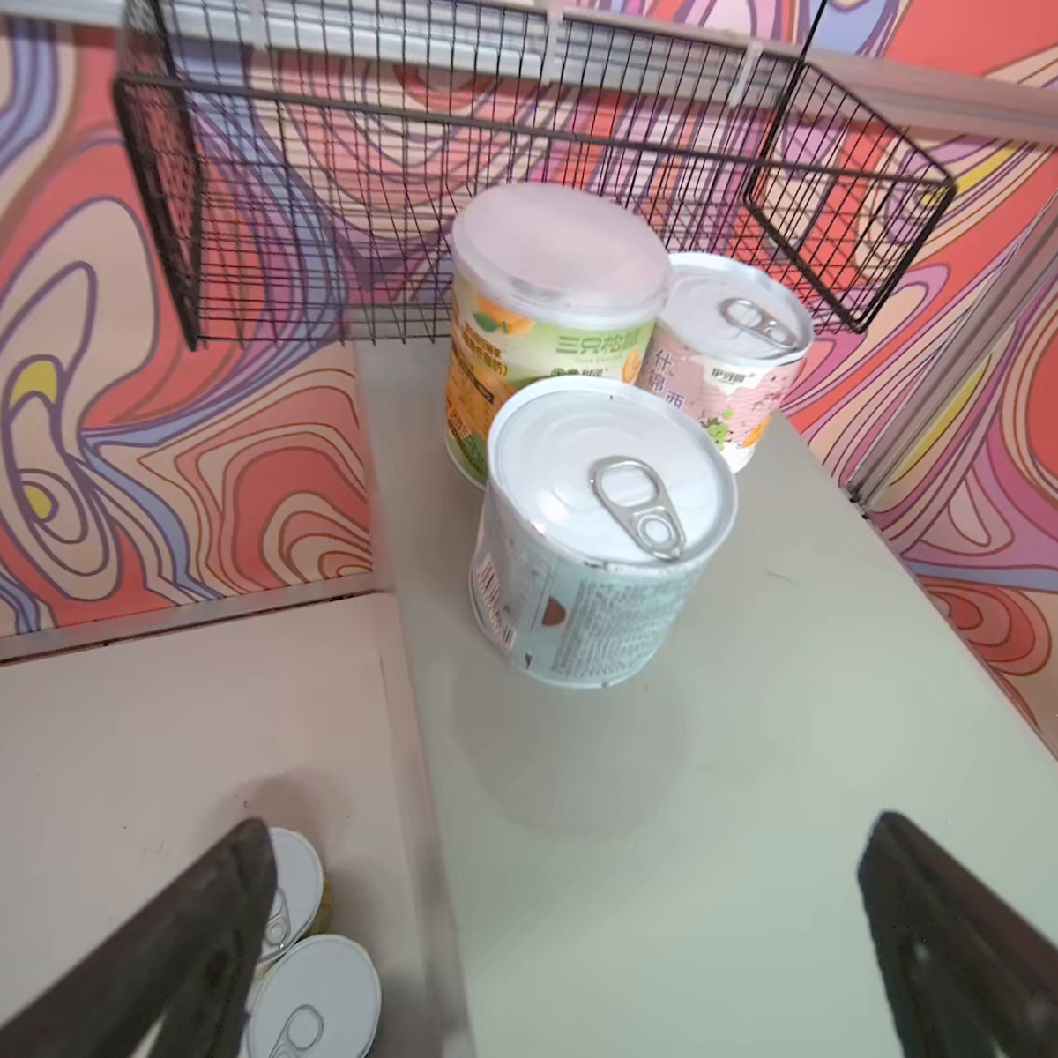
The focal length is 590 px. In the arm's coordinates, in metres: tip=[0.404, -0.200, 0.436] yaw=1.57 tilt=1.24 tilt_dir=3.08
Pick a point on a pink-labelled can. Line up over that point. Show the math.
Pink-labelled can: pixel (731, 336)
Spot straight below the gripper: (499, 960)
Error right in the image ≈ 0.071 m
Error up in the image ≈ 0.183 m
Image right, in the arm's axes = (cos(yaw), sin(yaw)) = (cos(1.57), sin(1.57)) = (0.001, 1.000)
Image up, in the arm's axes = (-sin(yaw), cos(yaw)) = (-1.000, 0.001)
Move = error right * image right + error up * image up = 0.071 * (0.001, 1.000) + 0.183 * (-1.000, 0.001) = (-0.183, 0.071) m
Goal = tip + move = (0.404, -0.200) + (-0.183, 0.071) = (0.221, -0.129) m
Length of the move = sqrt((-0.183)^2 + 0.071^2) = 0.196 m
Lined up already (within 0.02 m)? 0.196 >= 0.02, so no
